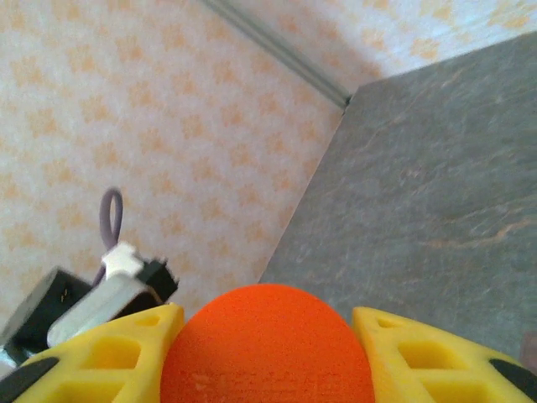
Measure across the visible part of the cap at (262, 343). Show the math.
Actual size ~ 4.3 cm
Edge pixels: (174, 343), (360, 343)
Size in the image = 360 - 174 = 186 px
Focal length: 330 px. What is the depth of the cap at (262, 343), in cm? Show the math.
Depth = focal length * actual size / size in the image = 330 * 4.3 / 186 = 7.6 cm
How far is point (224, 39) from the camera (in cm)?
72.9
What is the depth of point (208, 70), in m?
0.72
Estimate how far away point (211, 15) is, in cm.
71.2
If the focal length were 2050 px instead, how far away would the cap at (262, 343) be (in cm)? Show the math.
Depth = focal length * actual size / size in the image = 2050 * 4.3 / 186 = 47.4 cm
